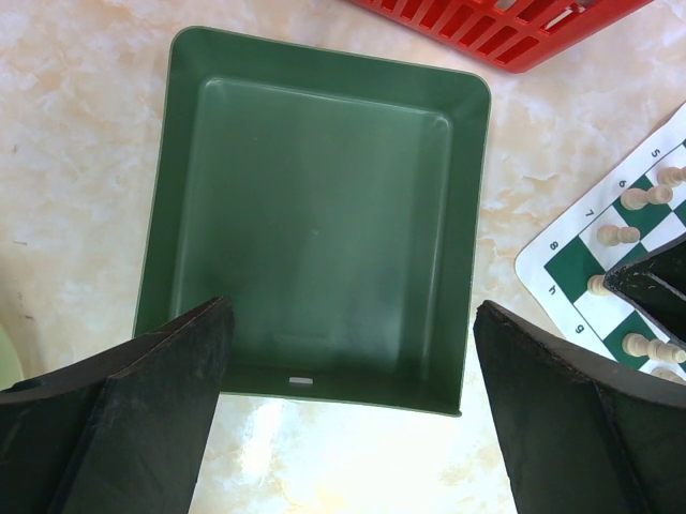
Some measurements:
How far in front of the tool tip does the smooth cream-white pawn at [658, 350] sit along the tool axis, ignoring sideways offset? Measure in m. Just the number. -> 0.057
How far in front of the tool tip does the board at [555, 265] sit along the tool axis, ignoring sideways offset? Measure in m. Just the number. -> 0.115
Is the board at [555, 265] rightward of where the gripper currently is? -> Yes
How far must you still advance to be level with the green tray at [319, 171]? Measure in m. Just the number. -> 0.151
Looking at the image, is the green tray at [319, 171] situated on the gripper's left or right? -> left
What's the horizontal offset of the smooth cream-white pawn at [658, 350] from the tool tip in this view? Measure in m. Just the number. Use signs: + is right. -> +0.214
